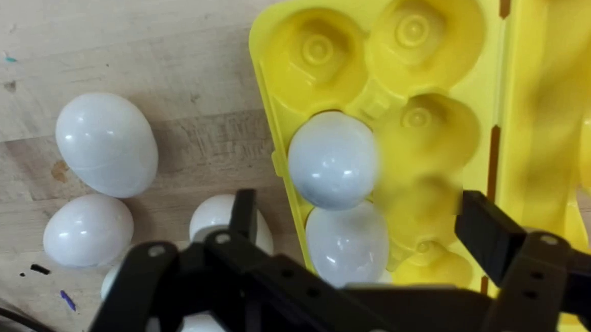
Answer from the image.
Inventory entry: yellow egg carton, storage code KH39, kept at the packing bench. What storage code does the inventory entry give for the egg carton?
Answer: Storage code KH39
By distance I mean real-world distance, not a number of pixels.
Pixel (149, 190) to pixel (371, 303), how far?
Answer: around 19.2 centimetres
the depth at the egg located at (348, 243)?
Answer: around 18.6 centimetres
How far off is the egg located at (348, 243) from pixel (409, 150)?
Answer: around 6.5 centimetres
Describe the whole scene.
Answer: A black gripper reaches over a wooden surface holding several white eggs and a yellow egg carton. Some of the eggs already sit in the carton, while others lie on the wood to its left. Several of the carton's hollows are still empty.
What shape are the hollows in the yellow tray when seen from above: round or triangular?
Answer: Round
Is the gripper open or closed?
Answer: The gripper is open, with a gap between its two black fingers.
